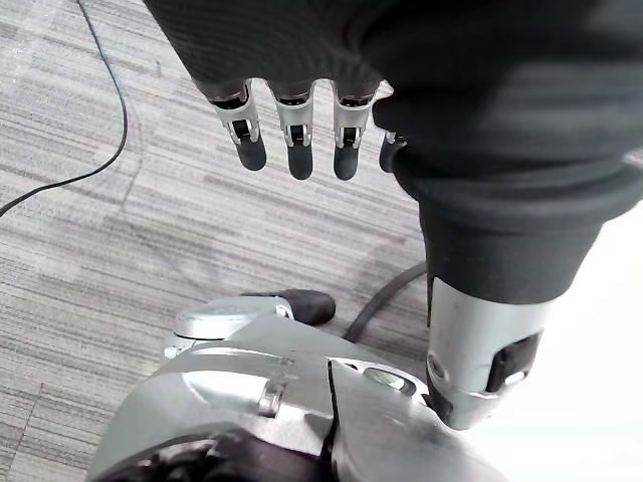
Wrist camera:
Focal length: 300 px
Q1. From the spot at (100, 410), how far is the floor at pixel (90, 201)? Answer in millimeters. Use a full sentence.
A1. Taking depth into account, the spot at (100, 410) and the floor at pixel (90, 201) are 358 mm apart.

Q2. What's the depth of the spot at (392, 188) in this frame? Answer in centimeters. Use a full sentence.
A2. The z-distance from the camera to the spot at (392, 188) is 64.0 cm.

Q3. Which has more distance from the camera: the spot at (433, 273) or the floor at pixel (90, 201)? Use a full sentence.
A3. Of the floor at pixel (90, 201) and the spot at (433, 273), the camera is farther from the floor at pixel (90, 201).

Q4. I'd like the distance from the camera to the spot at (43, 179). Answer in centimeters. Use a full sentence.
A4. The spot at (43, 179) has a depth from the camera of 54.5 cm.

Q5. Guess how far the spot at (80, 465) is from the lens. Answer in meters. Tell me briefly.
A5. The depth of the spot at (80, 465) is 0.478 m.

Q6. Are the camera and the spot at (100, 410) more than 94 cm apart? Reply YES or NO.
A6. NO.

